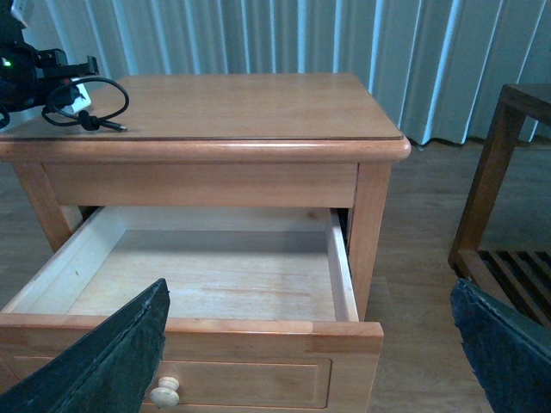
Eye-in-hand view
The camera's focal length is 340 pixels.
Please report the up or down distance, in the wrist camera image, between the gripper's pointing line and the drawer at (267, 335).
[A] down by 15.5 cm [B] up by 15.5 cm
[A] down by 15.5 cm
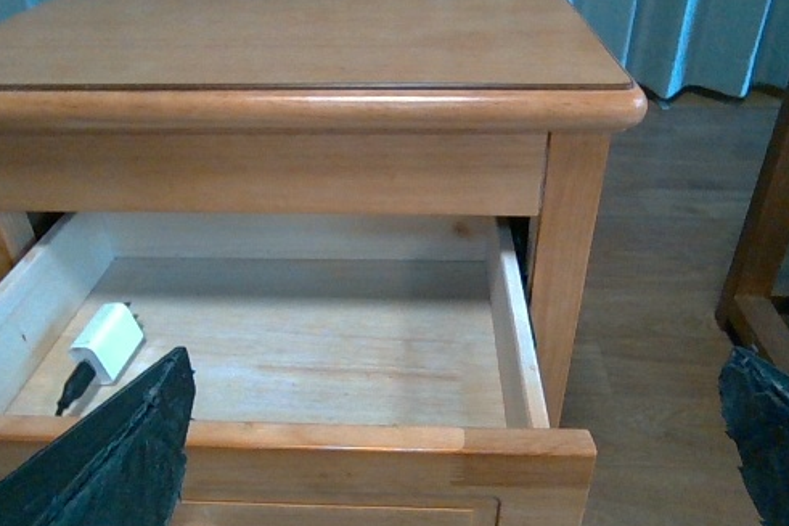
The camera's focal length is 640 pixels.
Please report the up or down distance, in the wrist camera image, between the gripper's pointing line and the drawer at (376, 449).
[A] down by 15.2 cm [B] up by 15.2 cm
[A] down by 15.2 cm
